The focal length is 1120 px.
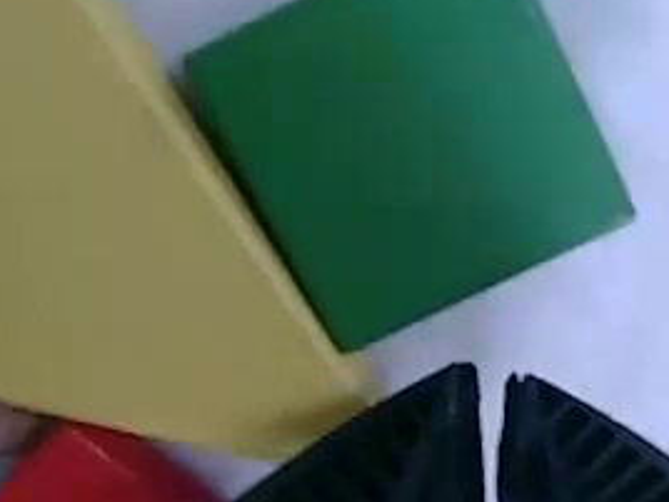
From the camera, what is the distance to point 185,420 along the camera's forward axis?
5.12 inches

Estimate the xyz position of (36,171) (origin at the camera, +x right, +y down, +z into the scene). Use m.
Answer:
(-0.030, -0.008, 0.125)

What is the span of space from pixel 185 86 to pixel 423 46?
0.091ft

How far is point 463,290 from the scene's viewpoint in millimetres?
121

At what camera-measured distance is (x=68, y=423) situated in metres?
0.13

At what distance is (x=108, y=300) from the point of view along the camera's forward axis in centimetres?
12.7

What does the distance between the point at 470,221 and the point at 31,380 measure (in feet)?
0.17

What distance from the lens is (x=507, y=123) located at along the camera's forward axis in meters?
0.12

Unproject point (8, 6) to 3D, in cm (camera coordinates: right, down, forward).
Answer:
(-3.2, -2.5, 12.1)

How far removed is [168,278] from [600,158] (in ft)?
0.16

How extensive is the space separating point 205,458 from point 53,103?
0.04m

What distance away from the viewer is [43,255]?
127mm

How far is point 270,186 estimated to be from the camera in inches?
4.74

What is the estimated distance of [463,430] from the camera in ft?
0.39

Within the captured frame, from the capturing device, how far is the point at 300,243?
121 mm

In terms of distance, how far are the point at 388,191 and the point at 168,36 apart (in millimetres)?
30

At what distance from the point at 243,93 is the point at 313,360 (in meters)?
0.03

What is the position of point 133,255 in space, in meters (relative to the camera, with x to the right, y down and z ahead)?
(-0.021, 0.001, 0.126)
